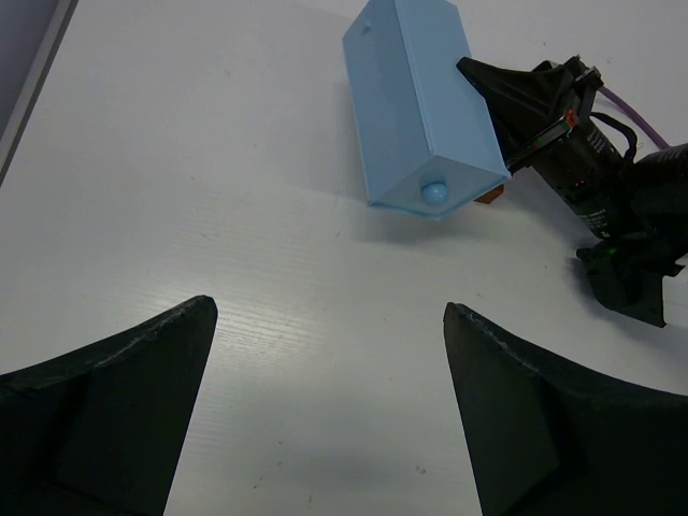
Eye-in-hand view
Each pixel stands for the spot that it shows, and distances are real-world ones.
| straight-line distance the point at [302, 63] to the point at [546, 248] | 30.6cm |
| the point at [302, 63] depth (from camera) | 42.5cm |
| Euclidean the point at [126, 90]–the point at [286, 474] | 36.8cm |
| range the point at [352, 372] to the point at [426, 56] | 25.1cm |
